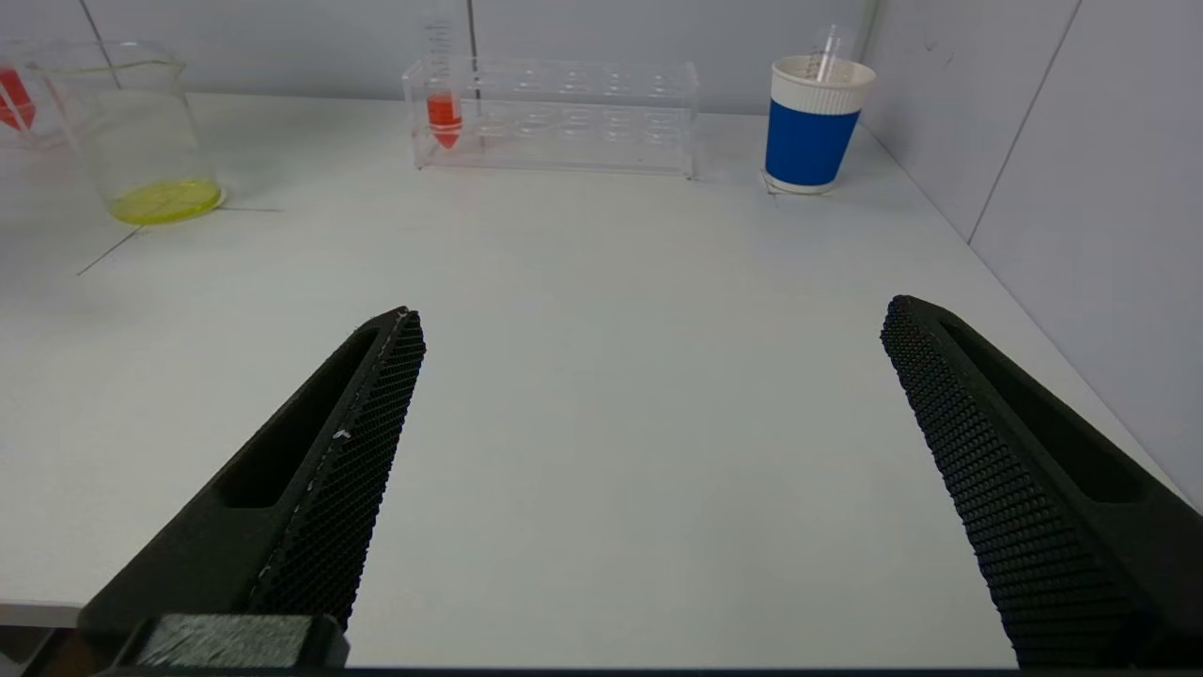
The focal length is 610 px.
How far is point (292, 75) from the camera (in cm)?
66.1
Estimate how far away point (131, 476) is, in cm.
26.0
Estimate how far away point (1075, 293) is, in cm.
34.3
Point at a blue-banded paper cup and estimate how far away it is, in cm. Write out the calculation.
Position in the image: (816, 106)
Edges: (814, 193), (823, 80)
Apparent size = √((823 - 814)² + (193 - 80)²) = 113 px
True size ≈ 9.0 cm
Distance from the camera = focal length × true size / apparent size = 610 × 9.0 / 113 = 48.6 cm
